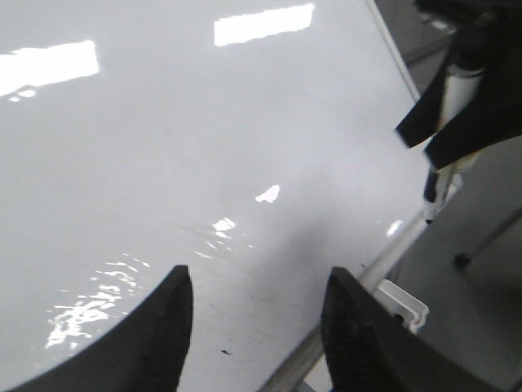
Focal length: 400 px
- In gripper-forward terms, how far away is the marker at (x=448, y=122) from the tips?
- ~12.1 centimetres
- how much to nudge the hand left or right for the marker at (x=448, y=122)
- Right 10.5 centimetres
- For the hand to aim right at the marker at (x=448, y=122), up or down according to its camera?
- Up
